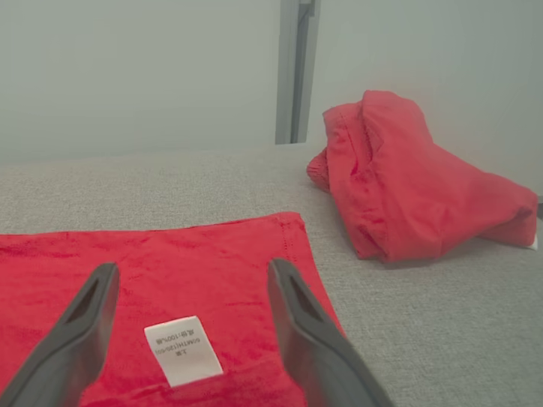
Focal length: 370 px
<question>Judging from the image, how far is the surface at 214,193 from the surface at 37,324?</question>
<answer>191 mm or so.</answer>
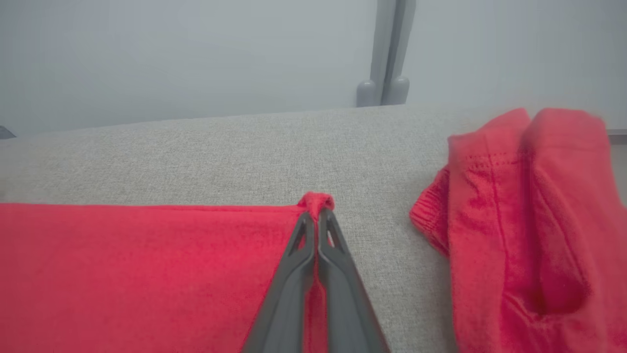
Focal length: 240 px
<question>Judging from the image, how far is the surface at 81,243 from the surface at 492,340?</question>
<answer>242 mm or so.</answer>
